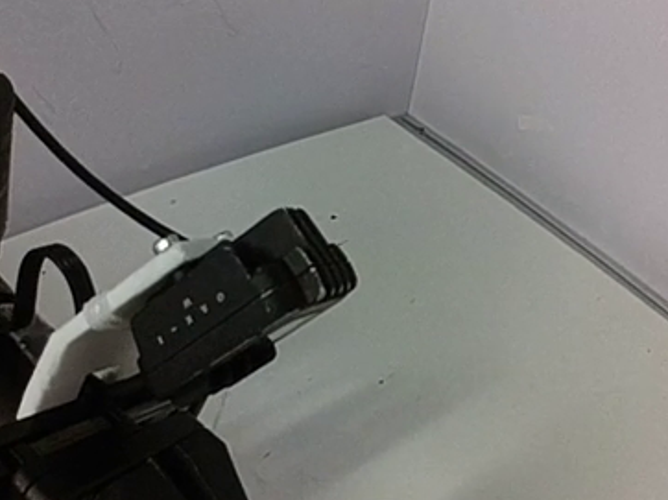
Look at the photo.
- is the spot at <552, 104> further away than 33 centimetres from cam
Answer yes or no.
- yes
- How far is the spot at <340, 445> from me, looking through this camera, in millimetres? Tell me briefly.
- The spot at <340, 445> sits 379 millimetres from the camera.
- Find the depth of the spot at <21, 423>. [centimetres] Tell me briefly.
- In camera coordinates, the spot at <21, 423> has a depth of 14.6 centimetres.
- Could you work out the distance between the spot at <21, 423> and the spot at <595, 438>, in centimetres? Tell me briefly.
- The straight-line distance between the spot at <21, 423> and the spot at <595, 438> is 36.7 centimetres.
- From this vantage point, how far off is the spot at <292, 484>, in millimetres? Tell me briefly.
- The camera is separated from the spot at <292, 484> by 356 millimetres.
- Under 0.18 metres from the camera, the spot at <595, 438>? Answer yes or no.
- no
